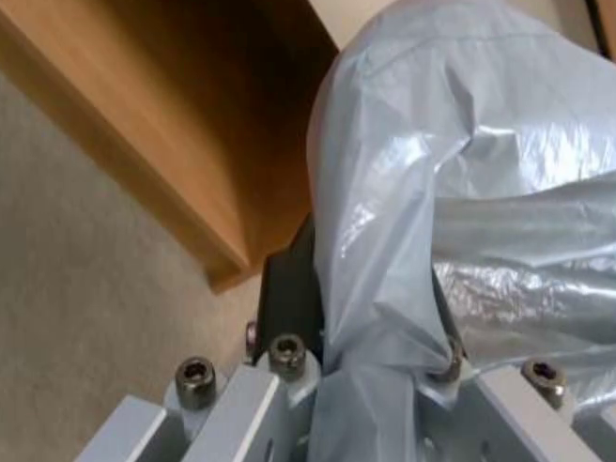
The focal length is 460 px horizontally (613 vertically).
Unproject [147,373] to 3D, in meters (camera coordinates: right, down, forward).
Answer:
(-0.163, 0.109, 0.463)

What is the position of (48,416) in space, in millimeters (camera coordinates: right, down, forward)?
(-220, 118, 380)

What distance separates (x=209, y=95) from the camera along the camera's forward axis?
1.735 ft

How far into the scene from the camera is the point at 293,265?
123 millimetres

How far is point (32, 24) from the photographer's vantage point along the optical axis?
37.3 cm

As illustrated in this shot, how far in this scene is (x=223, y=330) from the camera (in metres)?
0.561

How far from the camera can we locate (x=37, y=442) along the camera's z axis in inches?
14.55

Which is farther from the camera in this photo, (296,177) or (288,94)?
(288,94)

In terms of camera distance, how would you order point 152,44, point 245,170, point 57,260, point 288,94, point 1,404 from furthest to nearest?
point 288,94, point 245,170, point 152,44, point 57,260, point 1,404

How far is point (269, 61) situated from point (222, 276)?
24.2cm

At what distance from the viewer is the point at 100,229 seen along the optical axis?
45.4 cm

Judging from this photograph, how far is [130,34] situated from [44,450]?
29.9 centimetres

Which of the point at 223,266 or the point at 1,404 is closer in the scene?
the point at 1,404

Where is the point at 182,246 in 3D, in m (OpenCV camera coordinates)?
(-0.146, 0.014, 0.531)

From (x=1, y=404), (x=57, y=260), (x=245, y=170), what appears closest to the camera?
(x=1, y=404)

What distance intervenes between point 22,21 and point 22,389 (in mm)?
226

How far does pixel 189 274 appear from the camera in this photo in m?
0.533

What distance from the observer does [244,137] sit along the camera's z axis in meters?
0.565

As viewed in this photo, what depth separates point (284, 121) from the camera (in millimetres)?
609

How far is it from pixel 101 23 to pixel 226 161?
167 millimetres

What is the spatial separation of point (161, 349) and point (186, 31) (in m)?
0.269

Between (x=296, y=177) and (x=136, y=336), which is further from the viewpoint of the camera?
(x=296, y=177)
